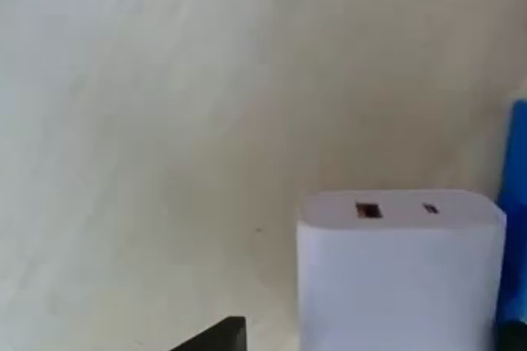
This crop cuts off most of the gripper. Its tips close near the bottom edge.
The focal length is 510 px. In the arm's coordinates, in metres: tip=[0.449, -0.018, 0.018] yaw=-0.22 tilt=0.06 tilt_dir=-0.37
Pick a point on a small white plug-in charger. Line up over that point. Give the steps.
Small white plug-in charger: at (397, 303)
Going straight down, the gripper lands at: (370, 340)
Gap right in the picture ≈ 0.005 m
Gap up in the picture ≈ 0.011 m
Picture right, in the arm's axes = (cos(yaw), sin(yaw)) = (cos(-0.22), sin(-0.22)) = (0.976, -0.218)
Picture up, in the arm's axes = (-sin(yaw), cos(yaw)) = (0.218, 0.976)
Move = gap right * picture right + gap up * picture up = 0.005 * (0.976, -0.218) + 0.011 * (0.218, 0.976) = (0.007, 0.010) m
Target = tip + move = (0.449, -0.018) + (0.007, 0.010) = (0.456, -0.008) m
Length of the move = sqrt(0.007^2 + 0.010^2) = 0.012 m
Lined up before moving (within 0.02 m)? 0.012 < 0.02, so yes
